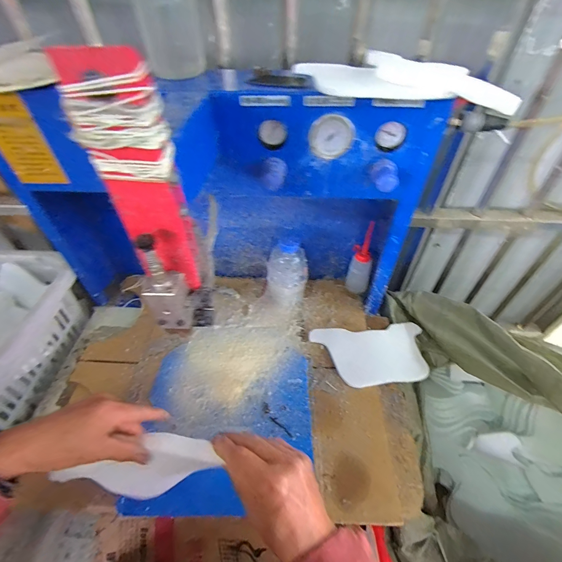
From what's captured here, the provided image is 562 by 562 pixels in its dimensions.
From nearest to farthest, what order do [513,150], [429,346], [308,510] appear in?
[308,510] → [513,150] → [429,346]

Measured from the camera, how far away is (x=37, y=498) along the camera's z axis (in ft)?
1.792

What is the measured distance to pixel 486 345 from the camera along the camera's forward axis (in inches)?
24.28

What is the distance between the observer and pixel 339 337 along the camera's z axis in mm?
640

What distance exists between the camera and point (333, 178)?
45.5 centimetres

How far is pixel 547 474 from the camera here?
0.650 m

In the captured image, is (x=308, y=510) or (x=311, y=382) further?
(x=311, y=382)

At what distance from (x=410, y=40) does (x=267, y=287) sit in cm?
50.5

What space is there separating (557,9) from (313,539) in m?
0.733

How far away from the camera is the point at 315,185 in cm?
46.7

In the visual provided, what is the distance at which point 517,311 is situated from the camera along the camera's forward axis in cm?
86.3

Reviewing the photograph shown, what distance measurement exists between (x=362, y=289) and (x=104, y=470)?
0.582 m

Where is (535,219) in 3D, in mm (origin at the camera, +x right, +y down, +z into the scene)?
(529, -127, 619)

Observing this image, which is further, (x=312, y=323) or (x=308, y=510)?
(x=312, y=323)

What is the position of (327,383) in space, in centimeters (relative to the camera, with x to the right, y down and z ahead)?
(8.9, 19.7, 57.3)

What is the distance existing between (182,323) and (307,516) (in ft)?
0.758

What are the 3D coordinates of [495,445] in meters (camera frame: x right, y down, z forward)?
(0.464, 0.355, 0.644)

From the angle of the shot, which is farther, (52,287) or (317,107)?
(52,287)

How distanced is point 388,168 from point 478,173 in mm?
288

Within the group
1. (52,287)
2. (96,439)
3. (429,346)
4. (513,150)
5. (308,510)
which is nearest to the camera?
(308,510)

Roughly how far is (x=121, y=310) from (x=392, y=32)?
0.763 m

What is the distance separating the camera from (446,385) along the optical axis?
2.590 feet

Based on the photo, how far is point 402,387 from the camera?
0.582m
